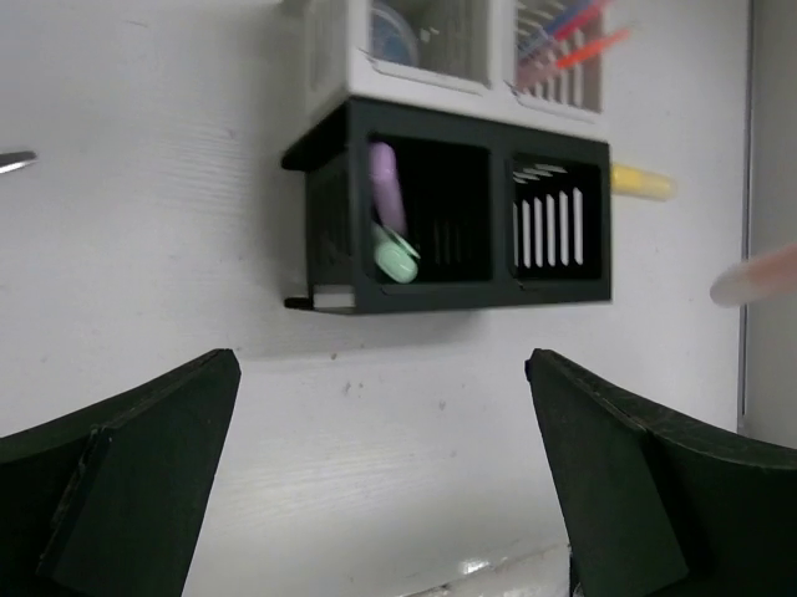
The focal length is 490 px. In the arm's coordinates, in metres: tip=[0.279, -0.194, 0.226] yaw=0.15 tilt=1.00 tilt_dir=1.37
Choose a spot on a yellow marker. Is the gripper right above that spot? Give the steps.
Yellow marker: pixel (629, 180)
Where the gripper would land: (246, 334)
Offset right in the picture: about 0.376 m
Offset up in the picture: about 0.150 m
Picture right, in the arm's axes = (cos(yaw), sin(yaw)) = (cos(0.15), sin(0.15)) = (0.989, 0.149)
Picture up, in the arm's axes = (-sin(yaw), cos(yaw)) = (-0.149, 0.989)
Move = offset right * picture right + offset up * picture up = 0.376 * (0.989, 0.149) + 0.150 * (-0.149, 0.989) = (0.350, 0.204) m
Goal = tip + move = (0.279, -0.194) + (0.350, 0.204) = (0.629, 0.010) m
Distance to move = sqrt(0.350^2 + 0.204^2) = 0.405 m
Lined up (within 0.02 m)? 0.405 >= 0.02, so no
